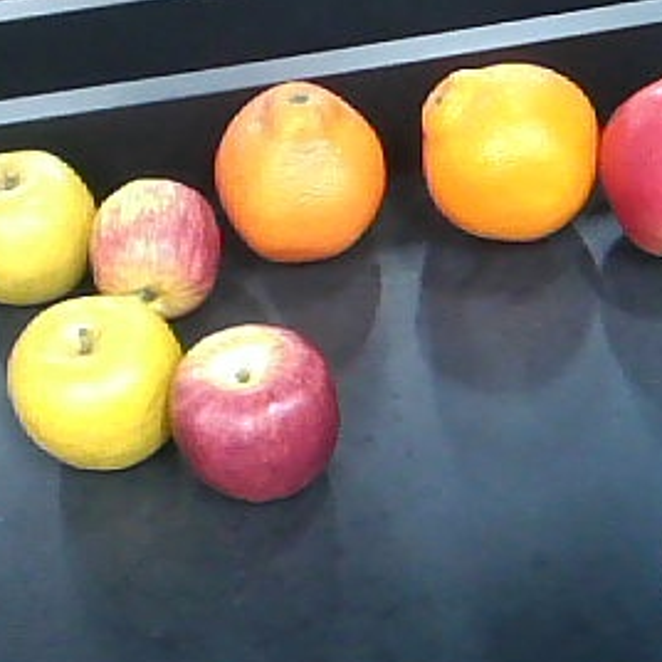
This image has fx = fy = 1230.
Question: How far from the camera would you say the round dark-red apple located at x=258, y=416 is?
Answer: ~21 in

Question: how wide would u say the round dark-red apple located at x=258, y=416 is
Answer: ~3 in

